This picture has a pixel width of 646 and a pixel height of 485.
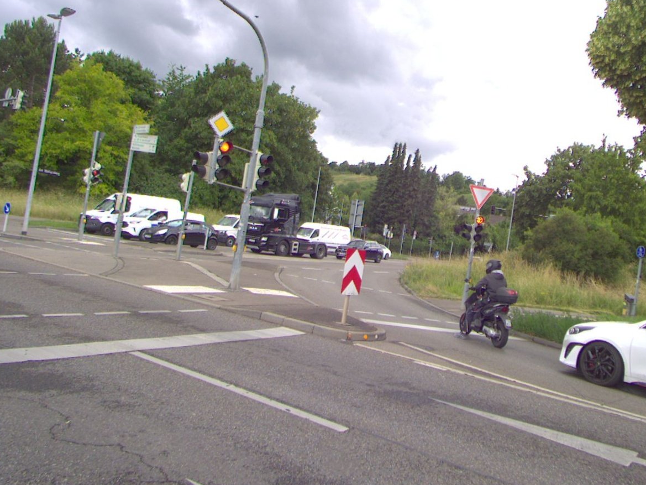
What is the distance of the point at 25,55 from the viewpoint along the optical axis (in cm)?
5119

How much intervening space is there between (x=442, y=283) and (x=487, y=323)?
39.8 feet

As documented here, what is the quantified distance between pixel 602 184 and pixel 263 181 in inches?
1100

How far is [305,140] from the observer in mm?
63067

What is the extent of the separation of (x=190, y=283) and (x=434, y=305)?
27.8 ft

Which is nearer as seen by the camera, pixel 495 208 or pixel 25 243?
pixel 25 243

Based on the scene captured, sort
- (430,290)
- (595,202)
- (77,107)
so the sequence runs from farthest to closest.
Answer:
(77,107)
(595,202)
(430,290)

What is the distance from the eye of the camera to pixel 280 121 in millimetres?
58979

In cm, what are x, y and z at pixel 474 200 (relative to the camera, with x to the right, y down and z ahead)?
(499, -133, 1745)

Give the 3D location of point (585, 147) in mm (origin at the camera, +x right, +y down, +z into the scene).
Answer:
(21986, -7621, 43506)

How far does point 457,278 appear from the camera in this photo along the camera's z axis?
22827 mm

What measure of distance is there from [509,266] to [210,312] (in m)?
20.5

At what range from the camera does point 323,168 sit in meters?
73.2

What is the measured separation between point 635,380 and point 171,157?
54.1 meters

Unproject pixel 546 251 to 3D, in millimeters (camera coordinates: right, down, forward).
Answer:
(10837, 415, 25383)

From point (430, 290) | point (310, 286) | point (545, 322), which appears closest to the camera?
point (545, 322)

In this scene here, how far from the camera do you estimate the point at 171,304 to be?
9816mm

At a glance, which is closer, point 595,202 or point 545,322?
point 545,322

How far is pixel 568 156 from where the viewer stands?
42.3m

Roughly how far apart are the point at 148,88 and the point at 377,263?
39779 mm

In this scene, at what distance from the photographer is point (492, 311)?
34.1ft

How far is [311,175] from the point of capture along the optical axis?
208 feet

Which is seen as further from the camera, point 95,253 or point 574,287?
point 574,287
